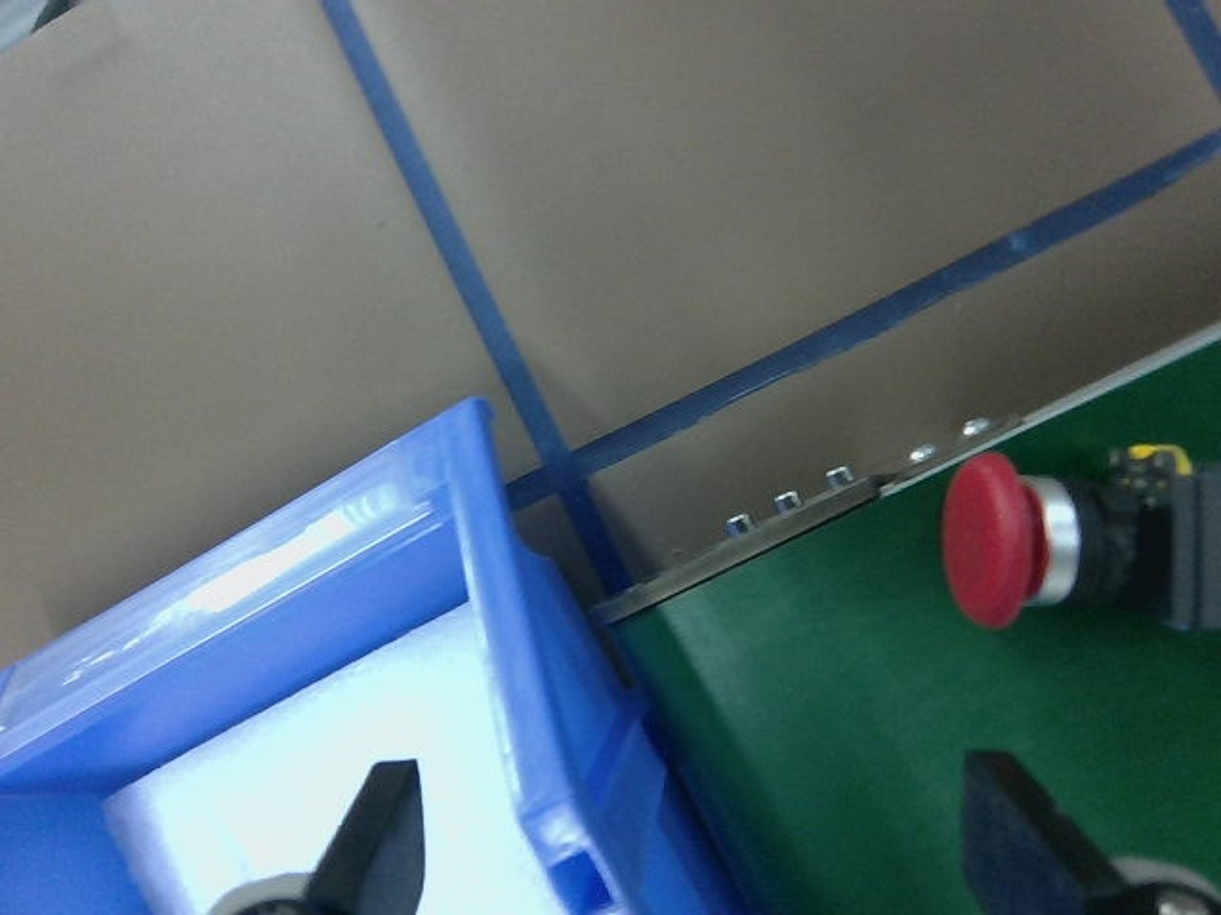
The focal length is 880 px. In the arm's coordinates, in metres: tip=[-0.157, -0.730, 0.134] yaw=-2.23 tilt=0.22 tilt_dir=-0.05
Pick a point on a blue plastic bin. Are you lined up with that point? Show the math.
Blue plastic bin: at (401, 542)
Where the gripper would land: (699, 703)
Offset right in the picture ~ -0.081 m
Offset up in the picture ~ 0.042 m
Picture right, in the arm's axes = (cos(yaw), sin(yaw)) = (cos(-2.23), sin(-2.23)) = (-0.612, -0.790)
Picture up, in the arm's axes = (-sin(yaw), cos(yaw)) = (0.790, -0.612)
Move = offset right * picture right + offset up * picture up = -0.081 * (-0.612, -0.790) + 0.042 * (0.790, -0.612) = (0.083, 0.038) m
Goal = tip + move = (-0.157, -0.730) + (0.083, 0.038) = (-0.074, -0.692) m
Distance to move = sqrt(0.083**2 + 0.038**2) = 0.091 m
Lined up (within 0.02 m)? 0.091 >= 0.02, so no
